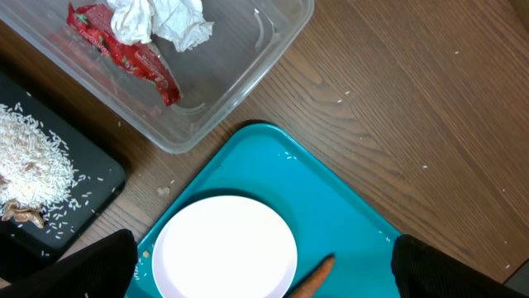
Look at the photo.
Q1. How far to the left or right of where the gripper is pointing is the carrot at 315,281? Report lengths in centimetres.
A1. right 7.0 centimetres

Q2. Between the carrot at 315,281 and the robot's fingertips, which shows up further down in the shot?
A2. the carrot at 315,281

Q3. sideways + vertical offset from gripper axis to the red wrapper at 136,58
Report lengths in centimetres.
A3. left 13.3 centimetres / up 3.6 centimetres

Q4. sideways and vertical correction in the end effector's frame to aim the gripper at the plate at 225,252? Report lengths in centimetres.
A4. left 5.4 centimetres / down 21.0 centimetres

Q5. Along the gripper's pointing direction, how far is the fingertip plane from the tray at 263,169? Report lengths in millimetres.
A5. 235 millimetres

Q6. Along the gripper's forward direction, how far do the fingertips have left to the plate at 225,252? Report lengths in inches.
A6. 7.6 inches

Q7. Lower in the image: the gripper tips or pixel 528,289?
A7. pixel 528,289

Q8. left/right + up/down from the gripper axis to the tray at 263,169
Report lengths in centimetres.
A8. left 0.3 centimetres / down 10.5 centimetres

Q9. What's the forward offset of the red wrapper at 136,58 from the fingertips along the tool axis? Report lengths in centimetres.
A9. 21.8 centimetres

